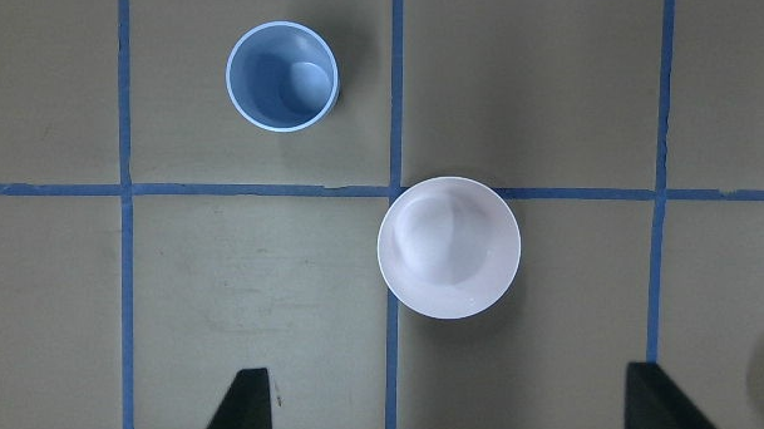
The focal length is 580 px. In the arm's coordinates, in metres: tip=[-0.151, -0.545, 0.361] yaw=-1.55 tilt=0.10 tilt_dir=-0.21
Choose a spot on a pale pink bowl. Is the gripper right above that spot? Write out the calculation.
Pale pink bowl: at (448, 248)
Where the gripper would land: (406, 228)
Offset right in the picture: about 0.038 m
Offset up in the picture: about -0.020 m
Picture right, in the arm's axes = (cos(yaw), sin(yaw)) = (cos(-1.55), sin(-1.55)) = (0.021, -1.000)
Picture up, in the arm's axes = (-sin(yaw), cos(yaw)) = (1.000, 0.021)
Move = offset right * picture right + offset up * picture up = 0.038 * (0.021, -1.000) + (-0.020) * (1.000, 0.021) = (-0.019, -0.038) m
Target = tip + move = (-0.151, -0.545) + (-0.019, -0.038) = (-0.170, -0.583) m
Length of the move = sqrt((-0.019)^2 + (-0.038)^2) = 0.042 m
Lined up (within 0.02 m)? 0.042 >= 0.02, so no
